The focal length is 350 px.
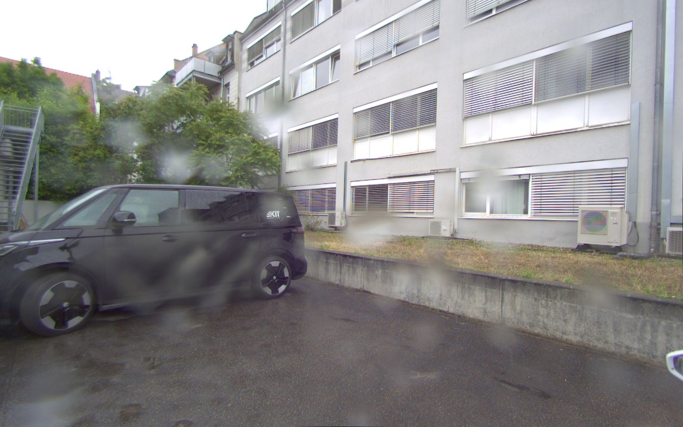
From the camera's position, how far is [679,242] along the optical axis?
716cm

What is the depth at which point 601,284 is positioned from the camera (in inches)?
166

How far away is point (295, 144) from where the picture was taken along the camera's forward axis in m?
18.4

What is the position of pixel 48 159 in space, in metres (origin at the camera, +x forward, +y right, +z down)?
(17.23, -14.57, -2.67)

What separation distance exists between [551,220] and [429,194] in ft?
12.9

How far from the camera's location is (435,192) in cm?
1194

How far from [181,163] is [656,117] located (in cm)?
1655

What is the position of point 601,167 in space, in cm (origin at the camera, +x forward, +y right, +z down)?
(858, 630, -114)

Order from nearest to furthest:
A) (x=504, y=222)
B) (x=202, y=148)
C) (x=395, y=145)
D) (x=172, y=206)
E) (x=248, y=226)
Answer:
(x=172, y=206), (x=248, y=226), (x=504, y=222), (x=395, y=145), (x=202, y=148)

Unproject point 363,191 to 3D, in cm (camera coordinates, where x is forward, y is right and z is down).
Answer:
(1467, 79, -98)

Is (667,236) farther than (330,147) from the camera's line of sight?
No

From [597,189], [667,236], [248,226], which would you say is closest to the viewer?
[248,226]

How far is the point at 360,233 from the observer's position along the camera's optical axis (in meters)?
13.2

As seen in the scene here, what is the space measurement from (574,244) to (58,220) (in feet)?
32.7

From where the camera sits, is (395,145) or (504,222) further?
(395,145)

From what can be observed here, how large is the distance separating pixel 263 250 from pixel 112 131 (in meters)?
13.1

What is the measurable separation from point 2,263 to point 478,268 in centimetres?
602

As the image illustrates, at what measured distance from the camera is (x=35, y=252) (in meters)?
4.07

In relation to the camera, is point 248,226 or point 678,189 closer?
point 248,226

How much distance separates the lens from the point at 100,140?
14.7m

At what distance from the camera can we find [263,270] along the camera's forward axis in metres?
6.15

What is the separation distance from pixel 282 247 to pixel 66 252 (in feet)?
9.81

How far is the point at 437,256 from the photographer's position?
6.55m
